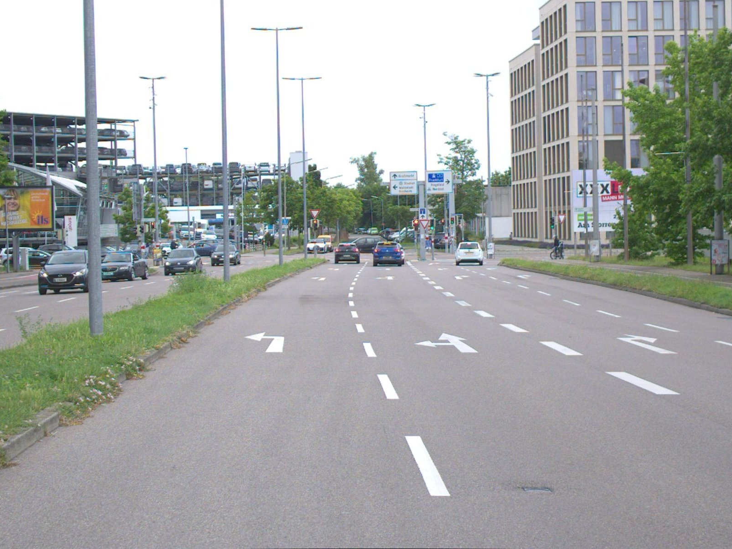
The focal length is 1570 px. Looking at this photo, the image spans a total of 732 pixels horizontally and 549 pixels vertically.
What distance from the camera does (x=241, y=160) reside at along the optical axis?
49677 millimetres

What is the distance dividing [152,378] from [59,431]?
5.22 m

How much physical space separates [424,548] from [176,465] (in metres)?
3.26

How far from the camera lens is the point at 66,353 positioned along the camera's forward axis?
59.3 feet

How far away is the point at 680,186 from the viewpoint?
67358mm

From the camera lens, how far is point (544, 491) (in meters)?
9.92

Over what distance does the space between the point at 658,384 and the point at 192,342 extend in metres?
8.26

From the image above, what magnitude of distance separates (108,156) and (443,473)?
1281 centimetres

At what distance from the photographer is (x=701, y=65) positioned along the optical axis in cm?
6426

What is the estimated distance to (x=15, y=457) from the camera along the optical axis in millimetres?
10505

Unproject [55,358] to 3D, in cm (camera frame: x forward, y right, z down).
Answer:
(1783, -353, 95)

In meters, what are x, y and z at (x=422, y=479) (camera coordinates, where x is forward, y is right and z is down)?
(10.17, 0.37, 1.32)

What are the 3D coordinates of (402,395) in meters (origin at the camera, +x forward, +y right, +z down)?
(15.85, 0.37, 1.21)

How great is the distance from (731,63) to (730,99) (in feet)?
6.96

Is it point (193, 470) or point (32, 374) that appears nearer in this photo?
point (193, 470)

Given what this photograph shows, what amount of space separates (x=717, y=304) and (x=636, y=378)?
2123cm

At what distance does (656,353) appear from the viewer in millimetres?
22395

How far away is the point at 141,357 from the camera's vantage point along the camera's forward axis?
18428 millimetres

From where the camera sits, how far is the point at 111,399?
14.7m
